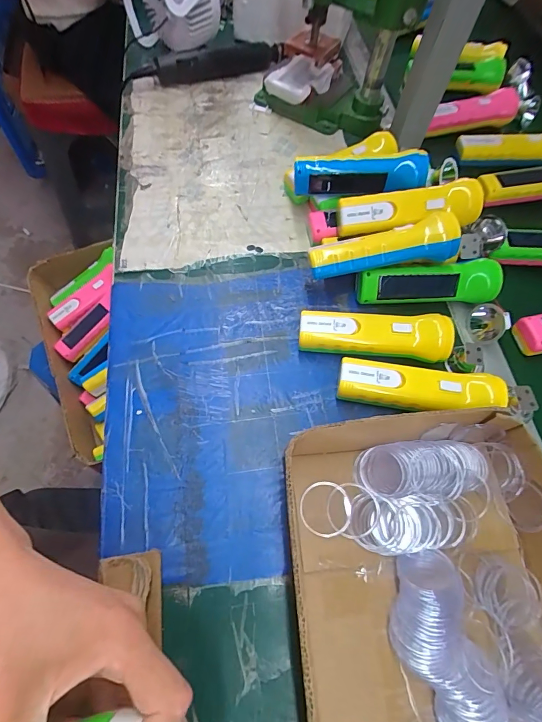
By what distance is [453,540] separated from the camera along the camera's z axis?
334 millimetres

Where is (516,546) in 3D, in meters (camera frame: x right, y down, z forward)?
(0.221, 0.167, 0.344)

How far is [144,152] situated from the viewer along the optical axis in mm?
555

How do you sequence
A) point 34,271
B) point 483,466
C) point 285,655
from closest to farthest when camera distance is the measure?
point 285,655, point 483,466, point 34,271

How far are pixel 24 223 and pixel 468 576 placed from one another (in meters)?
1.747

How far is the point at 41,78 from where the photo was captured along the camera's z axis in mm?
1025

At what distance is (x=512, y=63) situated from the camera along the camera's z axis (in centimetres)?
67.9

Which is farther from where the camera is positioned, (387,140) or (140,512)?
(387,140)

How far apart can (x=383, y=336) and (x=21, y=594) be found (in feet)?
1.146

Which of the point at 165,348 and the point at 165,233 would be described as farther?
the point at 165,233

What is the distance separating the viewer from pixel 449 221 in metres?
0.415

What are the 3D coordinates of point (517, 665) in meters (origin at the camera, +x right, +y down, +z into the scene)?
(0.194, 0.239, 0.301)

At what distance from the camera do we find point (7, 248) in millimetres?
1366

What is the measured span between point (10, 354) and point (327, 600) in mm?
1228

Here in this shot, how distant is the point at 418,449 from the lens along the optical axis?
1.167ft

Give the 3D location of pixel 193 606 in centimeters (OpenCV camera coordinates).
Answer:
(-6.5, 20.6, 32.1)

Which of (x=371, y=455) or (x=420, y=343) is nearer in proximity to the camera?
(x=371, y=455)

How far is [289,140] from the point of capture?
594 mm

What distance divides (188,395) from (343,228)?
0.851ft

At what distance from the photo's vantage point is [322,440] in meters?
0.337

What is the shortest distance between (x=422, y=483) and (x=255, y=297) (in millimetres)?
265

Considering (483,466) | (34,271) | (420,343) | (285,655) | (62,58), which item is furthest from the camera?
(62,58)

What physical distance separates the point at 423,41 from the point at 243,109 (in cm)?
27.0
